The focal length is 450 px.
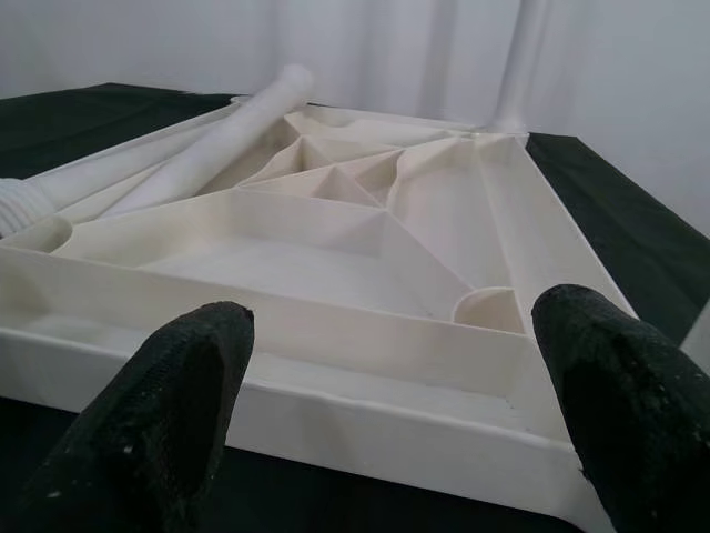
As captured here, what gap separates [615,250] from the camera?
321 millimetres

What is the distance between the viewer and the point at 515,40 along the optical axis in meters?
0.441

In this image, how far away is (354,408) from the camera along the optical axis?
130 mm

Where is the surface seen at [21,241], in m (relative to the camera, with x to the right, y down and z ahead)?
(-0.140, -0.009, 0.187)

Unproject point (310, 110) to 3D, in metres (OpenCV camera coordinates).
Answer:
(-0.049, -0.162, 0.473)

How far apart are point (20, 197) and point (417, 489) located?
0.202 metres

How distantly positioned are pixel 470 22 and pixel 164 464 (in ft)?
2.255

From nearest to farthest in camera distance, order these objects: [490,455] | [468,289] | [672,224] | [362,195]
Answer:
[490,455], [468,289], [362,195], [672,224]

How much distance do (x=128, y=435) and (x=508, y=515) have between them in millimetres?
126

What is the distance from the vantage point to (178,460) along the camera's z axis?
6.6cm

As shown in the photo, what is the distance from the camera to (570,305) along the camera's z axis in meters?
0.088

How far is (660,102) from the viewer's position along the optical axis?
623mm

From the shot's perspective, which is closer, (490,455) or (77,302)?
(490,455)

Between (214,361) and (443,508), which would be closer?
(214,361)

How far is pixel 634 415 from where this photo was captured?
66 mm

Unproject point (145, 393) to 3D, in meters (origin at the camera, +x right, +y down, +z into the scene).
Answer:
(-0.030, 0.019, 0.064)

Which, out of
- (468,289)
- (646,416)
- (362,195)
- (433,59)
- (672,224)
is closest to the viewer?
(646,416)

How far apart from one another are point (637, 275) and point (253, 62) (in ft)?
2.033

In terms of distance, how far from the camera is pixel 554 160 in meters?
0.526

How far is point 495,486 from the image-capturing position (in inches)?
5.30

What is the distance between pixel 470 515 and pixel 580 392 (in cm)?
8.3

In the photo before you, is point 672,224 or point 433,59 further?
point 433,59

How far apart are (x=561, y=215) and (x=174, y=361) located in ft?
0.788
